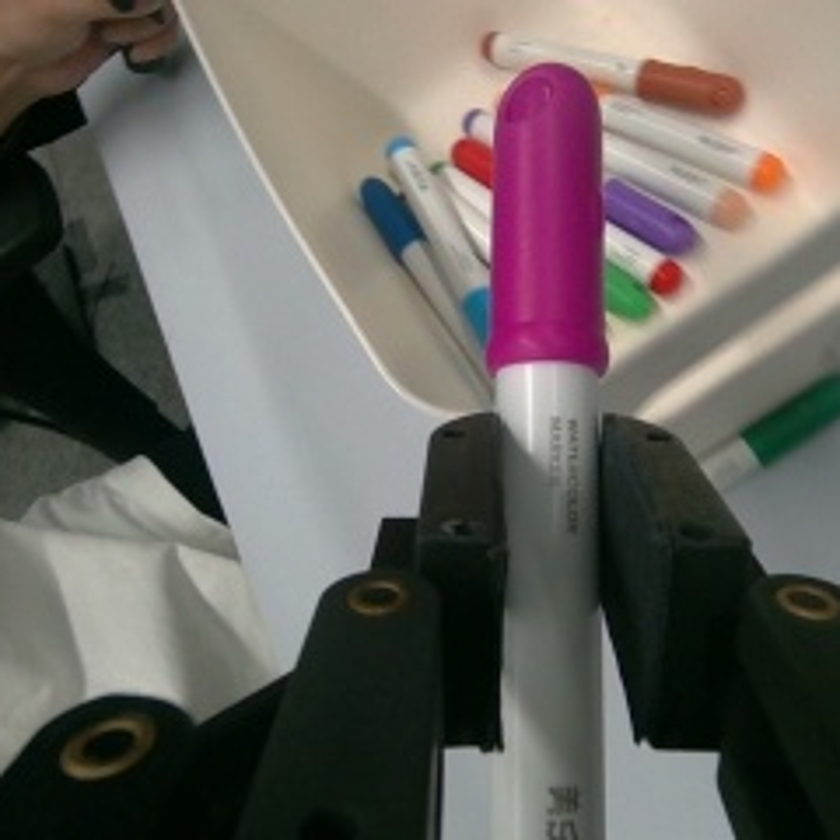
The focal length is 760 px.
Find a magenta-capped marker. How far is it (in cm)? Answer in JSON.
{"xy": [547, 327], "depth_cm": 10.8}
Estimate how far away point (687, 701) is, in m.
0.078
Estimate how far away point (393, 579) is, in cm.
7.5
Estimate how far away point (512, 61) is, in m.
0.369
